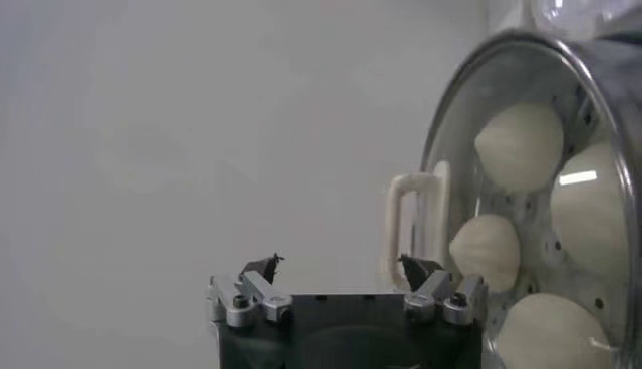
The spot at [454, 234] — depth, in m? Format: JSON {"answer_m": 0.366}
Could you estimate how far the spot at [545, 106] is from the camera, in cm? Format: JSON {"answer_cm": 27.9}
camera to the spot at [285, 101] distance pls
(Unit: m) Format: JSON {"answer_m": 0.635}
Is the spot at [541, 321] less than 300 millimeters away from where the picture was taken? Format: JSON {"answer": true}
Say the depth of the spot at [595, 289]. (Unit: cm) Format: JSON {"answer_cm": 22.0}
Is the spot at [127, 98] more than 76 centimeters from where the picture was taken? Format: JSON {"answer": false}
